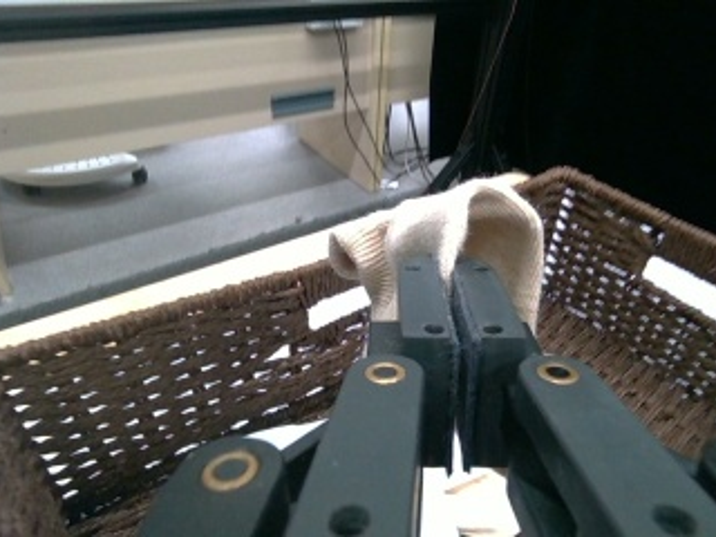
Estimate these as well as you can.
What distance is the sock at 455,236 from the camera at, in m?
about 0.11 m
Give me the depth of the spot at pixel 330,104. Report lengths in m.
about 1.57 m
What depth would a depth sensor at the camera report for the spot at pixel 685,95, in m?
about 1.11 m
How much more remote from the camera is the spot at pixel 338,135 than the spot at pixel 589,421, in m?
about 1.82 m
What depth does the camera see the spot at pixel 41,233 at, in m?
about 1.57 m
Give the depth of the spot at pixel 403,130 relative to the camera. Report lengths in m.
about 1.86 m
How far off is the sock at 455,236 from the spot at pixel 41,233, in m?
about 1.77 m
What's the distance to the spot at pixel 189,202 from the camera position, in m?
about 1.75 m
